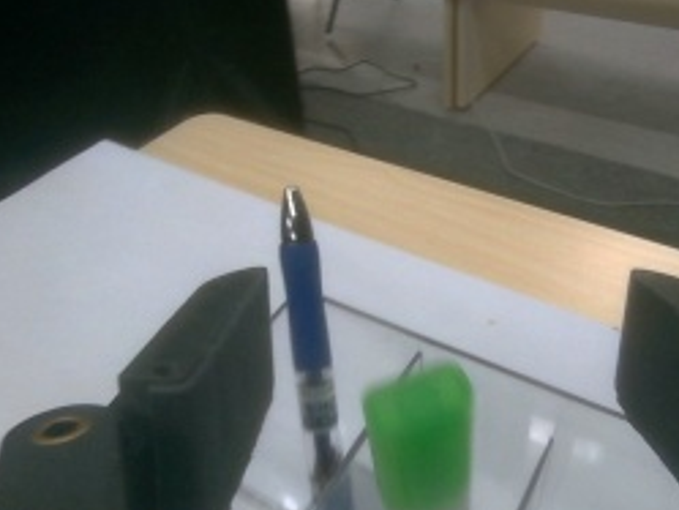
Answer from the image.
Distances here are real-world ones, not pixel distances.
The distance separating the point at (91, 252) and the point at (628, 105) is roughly 1717 mm.
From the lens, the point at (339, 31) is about 2284 mm away.
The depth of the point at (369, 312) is 315 mm.
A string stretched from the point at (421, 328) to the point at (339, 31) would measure 2174 mm.
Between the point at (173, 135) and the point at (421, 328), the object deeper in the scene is the point at (173, 135).
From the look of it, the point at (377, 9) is 2404 mm from the camera.
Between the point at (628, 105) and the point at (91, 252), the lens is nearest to the point at (91, 252).
